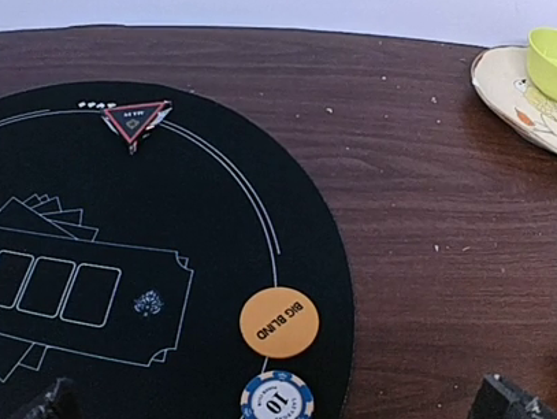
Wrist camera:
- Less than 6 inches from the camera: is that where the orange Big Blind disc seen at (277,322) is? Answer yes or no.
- no
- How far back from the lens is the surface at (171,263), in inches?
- 12.3 inches
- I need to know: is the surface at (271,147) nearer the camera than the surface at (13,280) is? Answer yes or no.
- no
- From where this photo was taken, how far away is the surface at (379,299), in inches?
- 11.8 inches
